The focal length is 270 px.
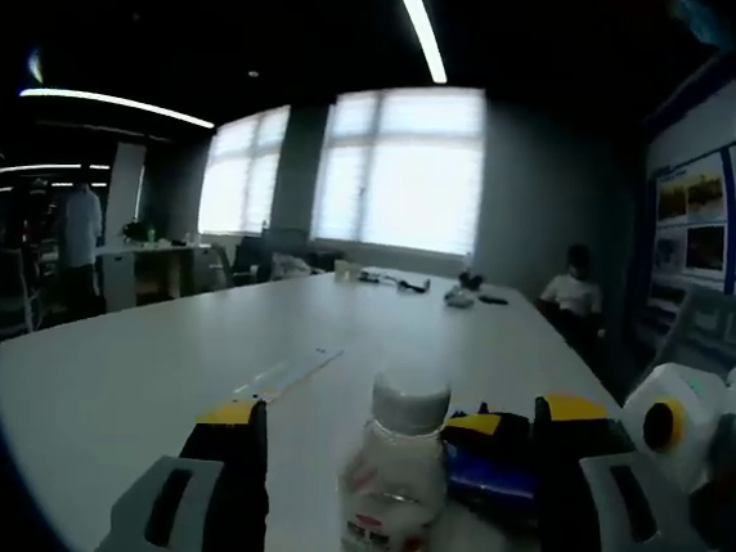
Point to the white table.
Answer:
[121,382]

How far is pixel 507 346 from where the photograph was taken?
0.625 metres

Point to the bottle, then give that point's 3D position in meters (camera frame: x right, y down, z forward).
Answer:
[393,492], at (0.008, 0.091, 0.089)

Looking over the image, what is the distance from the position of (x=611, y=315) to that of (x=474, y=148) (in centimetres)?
208.4

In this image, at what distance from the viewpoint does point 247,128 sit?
129.66 inches

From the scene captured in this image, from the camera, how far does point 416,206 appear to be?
2534 mm

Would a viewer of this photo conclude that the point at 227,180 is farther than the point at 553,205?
Yes

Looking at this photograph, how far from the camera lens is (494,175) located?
219.6 cm

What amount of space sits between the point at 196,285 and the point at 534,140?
3.908m

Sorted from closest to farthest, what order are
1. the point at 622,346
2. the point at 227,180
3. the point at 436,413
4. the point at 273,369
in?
the point at 436,413 → the point at 273,369 → the point at 622,346 → the point at 227,180

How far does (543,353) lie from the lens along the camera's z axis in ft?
1.892

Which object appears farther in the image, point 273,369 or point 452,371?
point 452,371

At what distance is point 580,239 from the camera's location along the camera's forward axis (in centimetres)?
189.7

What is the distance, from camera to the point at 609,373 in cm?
154.9

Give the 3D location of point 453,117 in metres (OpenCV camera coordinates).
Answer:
(0.815, -1.597, 2.301)

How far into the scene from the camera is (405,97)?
8.080 feet

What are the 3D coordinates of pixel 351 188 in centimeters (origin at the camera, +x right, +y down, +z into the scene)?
(-17.8, -91.8, 276.5)

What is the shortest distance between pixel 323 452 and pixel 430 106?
296.6cm

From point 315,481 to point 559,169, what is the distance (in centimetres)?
275.7
